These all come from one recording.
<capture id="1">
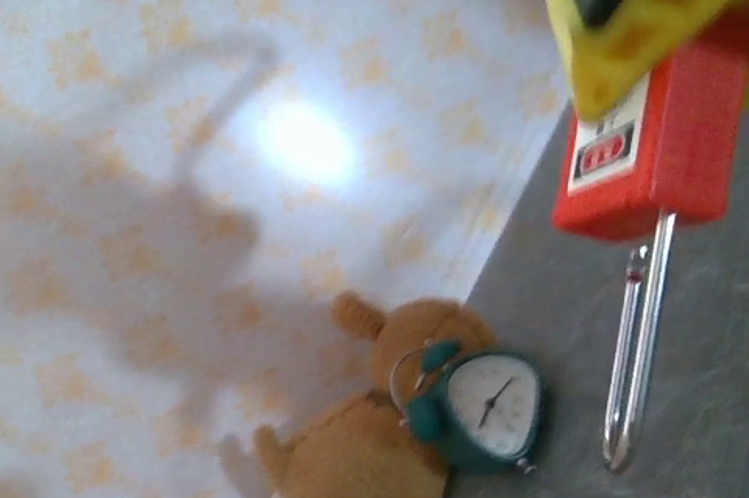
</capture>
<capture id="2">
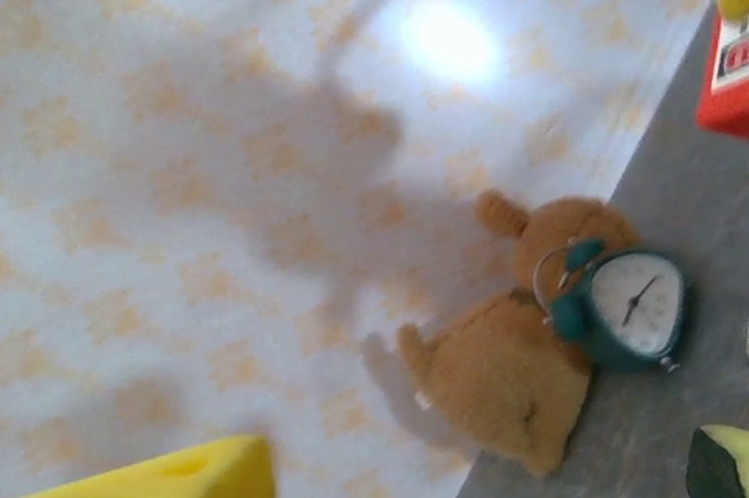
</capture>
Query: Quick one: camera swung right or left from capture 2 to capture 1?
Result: Right.
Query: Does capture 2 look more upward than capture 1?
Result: No.
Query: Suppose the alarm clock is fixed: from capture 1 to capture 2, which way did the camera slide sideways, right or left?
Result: Left.
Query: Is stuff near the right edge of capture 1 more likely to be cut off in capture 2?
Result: Yes.
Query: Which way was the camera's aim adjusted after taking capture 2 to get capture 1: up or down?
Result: Up.
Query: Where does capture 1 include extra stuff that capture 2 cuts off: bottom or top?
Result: Top.
